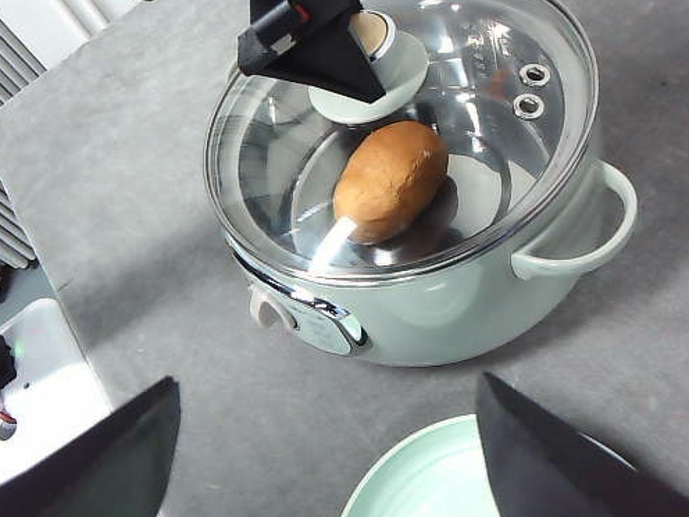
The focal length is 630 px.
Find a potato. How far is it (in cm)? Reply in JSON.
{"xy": [392, 177], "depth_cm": 40.3}
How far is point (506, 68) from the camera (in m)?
0.411
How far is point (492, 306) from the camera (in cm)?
35.6
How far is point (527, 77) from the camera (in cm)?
39.5
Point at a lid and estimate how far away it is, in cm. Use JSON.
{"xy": [506, 93], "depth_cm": 42.2}
